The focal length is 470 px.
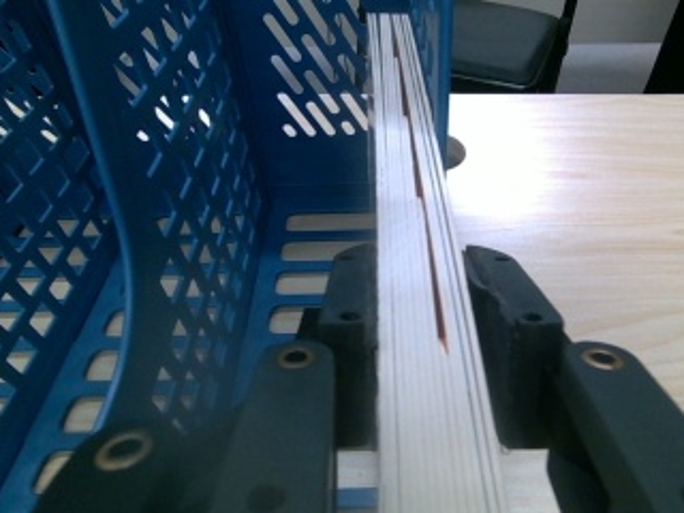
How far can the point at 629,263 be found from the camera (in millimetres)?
246

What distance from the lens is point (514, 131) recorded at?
0.339 m

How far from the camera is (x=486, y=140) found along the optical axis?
0.334 m

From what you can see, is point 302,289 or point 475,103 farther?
point 475,103

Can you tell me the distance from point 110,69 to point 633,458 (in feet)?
0.469

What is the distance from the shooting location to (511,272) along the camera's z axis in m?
0.088

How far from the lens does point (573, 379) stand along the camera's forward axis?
65 millimetres

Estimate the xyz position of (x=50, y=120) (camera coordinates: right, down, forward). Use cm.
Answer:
(-13.1, -6.1, 21.9)

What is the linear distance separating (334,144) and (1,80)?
0.497ft

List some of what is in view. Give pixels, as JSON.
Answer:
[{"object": "folder", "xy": [409, 214]}]

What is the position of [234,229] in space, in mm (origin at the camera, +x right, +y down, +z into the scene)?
(-50, -13, 224)

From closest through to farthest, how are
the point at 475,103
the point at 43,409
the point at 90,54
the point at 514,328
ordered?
1. the point at 514,328
2. the point at 90,54
3. the point at 43,409
4. the point at 475,103

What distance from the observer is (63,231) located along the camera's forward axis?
23.1 cm

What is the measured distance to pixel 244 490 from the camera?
50mm

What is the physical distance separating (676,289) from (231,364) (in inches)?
9.05

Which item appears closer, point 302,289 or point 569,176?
point 302,289

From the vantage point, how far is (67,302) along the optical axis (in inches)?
9.24

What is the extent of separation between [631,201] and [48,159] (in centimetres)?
32.2
